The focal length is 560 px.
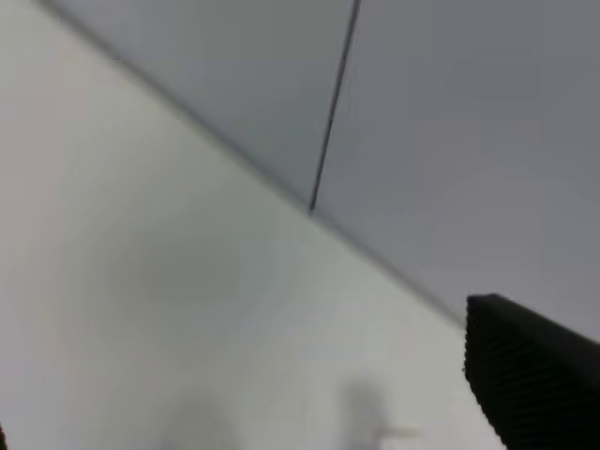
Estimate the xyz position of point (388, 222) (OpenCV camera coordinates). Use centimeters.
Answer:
(5.2, -0.4, 32.7)

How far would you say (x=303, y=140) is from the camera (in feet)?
1.08

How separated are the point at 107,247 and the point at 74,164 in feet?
0.22

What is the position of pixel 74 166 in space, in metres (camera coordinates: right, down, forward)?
(-0.143, -0.040, 0.364)

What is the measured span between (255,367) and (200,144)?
15.9 centimetres

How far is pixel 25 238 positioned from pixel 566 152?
0.29 metres

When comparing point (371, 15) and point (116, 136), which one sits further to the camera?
point (116, 136)

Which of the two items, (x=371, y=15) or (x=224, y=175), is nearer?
(x=371, y=15)

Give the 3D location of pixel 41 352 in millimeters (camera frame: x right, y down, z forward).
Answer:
(-136, 66, 304)

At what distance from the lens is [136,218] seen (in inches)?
13.66

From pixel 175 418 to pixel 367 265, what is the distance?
0.14 meters

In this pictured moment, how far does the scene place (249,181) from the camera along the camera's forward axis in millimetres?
369

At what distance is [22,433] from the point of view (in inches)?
11.13

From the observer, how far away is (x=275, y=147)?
354mm

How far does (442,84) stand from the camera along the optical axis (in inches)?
9.37

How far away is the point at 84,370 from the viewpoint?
0.30m

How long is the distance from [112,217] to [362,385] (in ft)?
0.59

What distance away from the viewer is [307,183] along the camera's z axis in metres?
0.35

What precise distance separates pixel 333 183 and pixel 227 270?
0.08 meters

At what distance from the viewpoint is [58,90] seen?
1.297 ft
